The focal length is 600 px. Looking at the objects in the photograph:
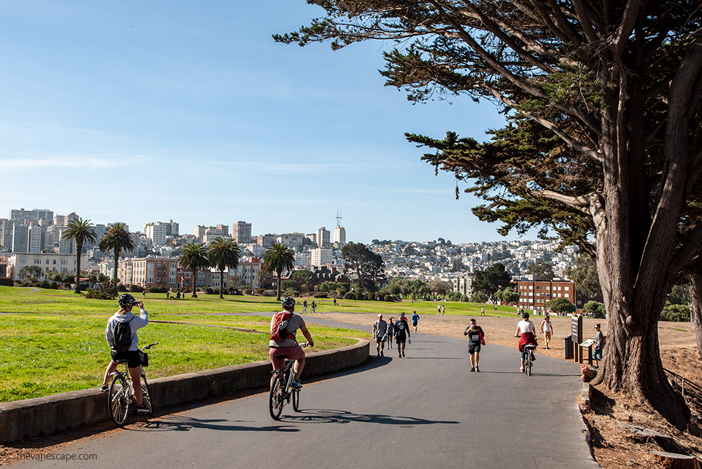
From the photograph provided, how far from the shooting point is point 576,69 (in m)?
12.2

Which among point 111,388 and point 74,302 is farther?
point 74,302

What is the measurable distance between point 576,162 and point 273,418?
13.0 metres

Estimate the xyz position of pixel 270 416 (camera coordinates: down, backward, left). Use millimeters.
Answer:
(2662, -8750, 1178)

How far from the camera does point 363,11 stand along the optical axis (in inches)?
555

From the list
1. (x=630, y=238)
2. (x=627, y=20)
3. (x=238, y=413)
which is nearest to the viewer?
(x=238, y=413)

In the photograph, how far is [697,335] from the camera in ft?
87.1

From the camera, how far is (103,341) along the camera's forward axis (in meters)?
15.0

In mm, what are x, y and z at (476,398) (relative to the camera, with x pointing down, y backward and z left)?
(3149, -11523, -2410)

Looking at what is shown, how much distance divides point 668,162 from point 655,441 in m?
6.64

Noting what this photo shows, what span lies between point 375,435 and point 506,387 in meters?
6.67

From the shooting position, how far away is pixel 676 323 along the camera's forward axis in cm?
6119

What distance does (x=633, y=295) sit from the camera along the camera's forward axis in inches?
543

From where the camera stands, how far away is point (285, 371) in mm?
8961

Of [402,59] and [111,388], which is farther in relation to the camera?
[402,59]

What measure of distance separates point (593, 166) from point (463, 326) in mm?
30384

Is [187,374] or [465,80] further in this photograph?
[465,80]

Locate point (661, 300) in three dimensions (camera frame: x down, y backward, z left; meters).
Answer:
(1.52, -13.76, -7.13)

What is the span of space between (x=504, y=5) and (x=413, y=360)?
441 inches

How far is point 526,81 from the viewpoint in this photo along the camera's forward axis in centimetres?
1499

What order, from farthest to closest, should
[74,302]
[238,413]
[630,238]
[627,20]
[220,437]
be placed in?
[74,302] > [630,238] > [627,20] > [238,413] > [220,437]

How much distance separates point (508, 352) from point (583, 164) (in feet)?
32.4

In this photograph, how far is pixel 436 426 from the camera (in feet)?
28.0
